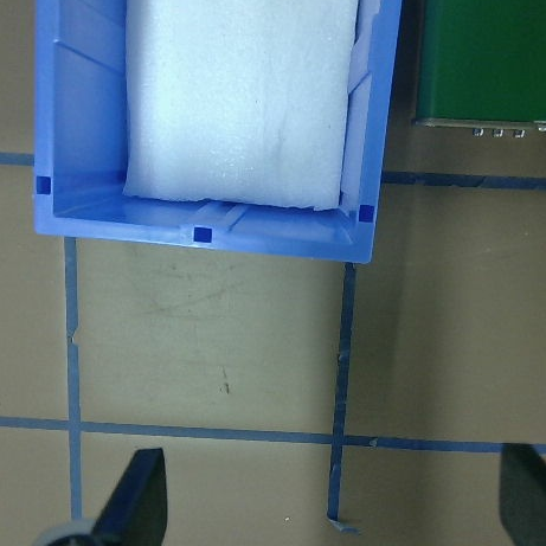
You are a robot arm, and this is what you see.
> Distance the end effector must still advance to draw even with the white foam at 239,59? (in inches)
Only counting the approach direction, the white foam at 239,59 is forward of the fingertip plane by 10.4 in.
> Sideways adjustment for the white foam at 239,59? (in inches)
Measured left/right from the fingertips, the white foam at 239,59 sits 1.9 in left.
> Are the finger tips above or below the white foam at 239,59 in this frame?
In the frame, the finger tips are below the white foam at 239,59.
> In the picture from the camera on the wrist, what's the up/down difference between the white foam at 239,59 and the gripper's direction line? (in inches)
Looking through the wrist camera, the vertical separation between the gripper's forward line and the white foam at 239,59 is 7.0 in up.
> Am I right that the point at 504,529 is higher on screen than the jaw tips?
No.
